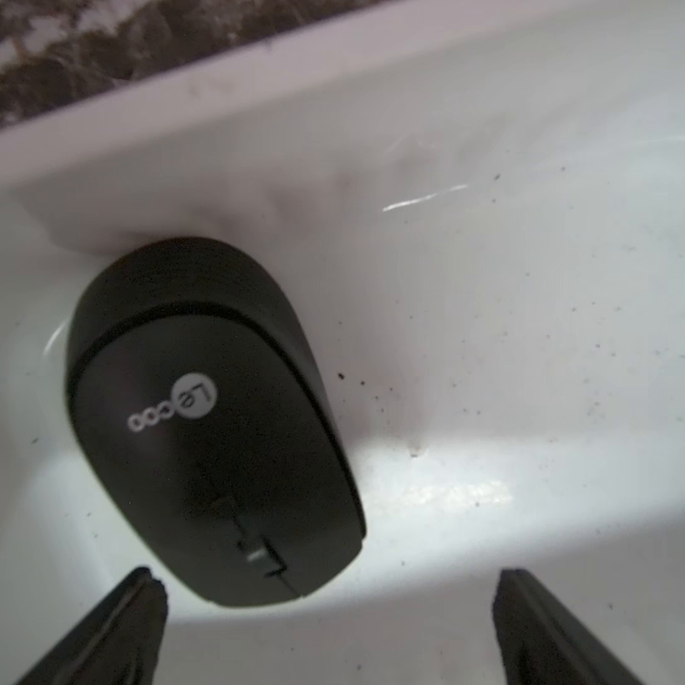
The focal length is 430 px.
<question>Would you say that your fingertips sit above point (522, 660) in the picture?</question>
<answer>Yes.</answer>
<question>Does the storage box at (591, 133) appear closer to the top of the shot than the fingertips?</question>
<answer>Yes.</answer>
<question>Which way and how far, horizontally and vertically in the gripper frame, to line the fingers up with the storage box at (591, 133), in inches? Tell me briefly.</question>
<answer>Shift 2.6 in right and 3.3 in up.</answer>
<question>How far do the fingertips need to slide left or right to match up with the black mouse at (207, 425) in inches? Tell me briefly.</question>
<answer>1.0 in left or so.</answer>
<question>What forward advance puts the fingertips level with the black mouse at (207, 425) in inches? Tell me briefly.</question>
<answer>Approximately 0.5 in.</answer>
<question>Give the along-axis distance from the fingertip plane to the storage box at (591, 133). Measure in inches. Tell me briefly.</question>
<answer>2.2 in.</answer>
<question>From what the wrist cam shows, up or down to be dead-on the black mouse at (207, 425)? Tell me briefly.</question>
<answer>I'd say up.</answer>
